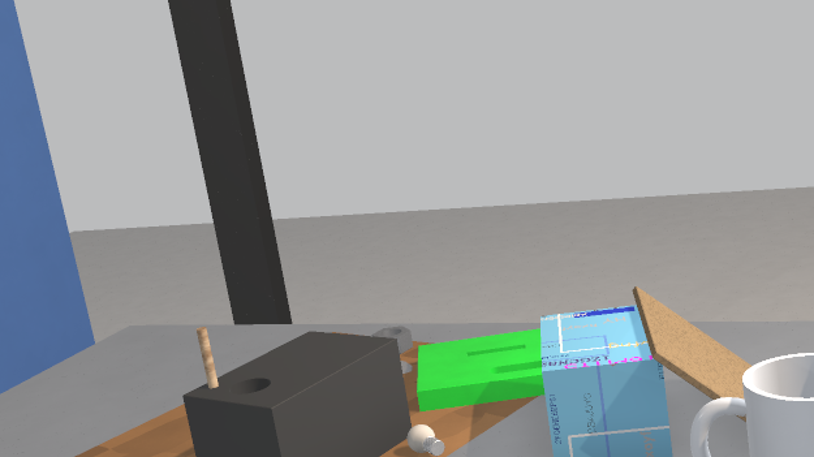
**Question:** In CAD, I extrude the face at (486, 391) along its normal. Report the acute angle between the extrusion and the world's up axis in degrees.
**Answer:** 90

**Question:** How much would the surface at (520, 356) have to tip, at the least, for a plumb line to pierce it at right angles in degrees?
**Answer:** 2

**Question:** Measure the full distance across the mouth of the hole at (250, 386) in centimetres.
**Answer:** 3.0

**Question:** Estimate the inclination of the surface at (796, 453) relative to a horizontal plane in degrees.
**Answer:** 89

